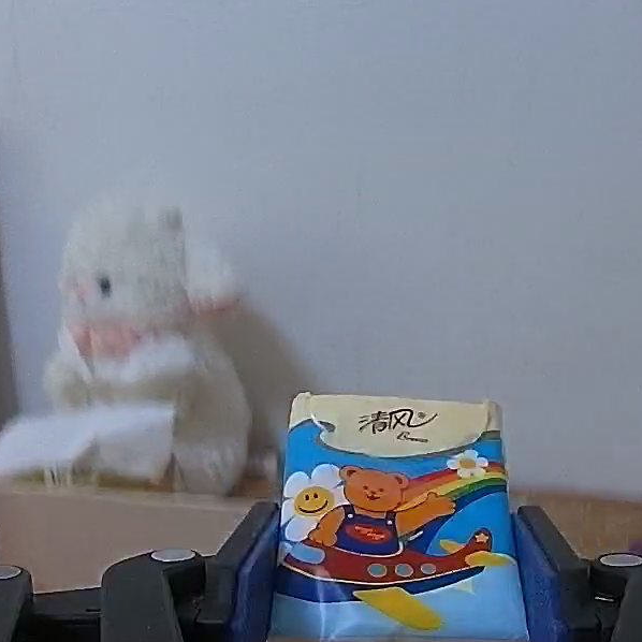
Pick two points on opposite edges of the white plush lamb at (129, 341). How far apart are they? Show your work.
True span ≈ 12.9 cm
Edges: (60, 330), (228, 357)
Apparent span = √((228 - 60)² + (357 - 330)²) = 170 px
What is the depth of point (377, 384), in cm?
62.8
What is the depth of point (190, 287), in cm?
55.2
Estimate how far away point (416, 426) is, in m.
0.147
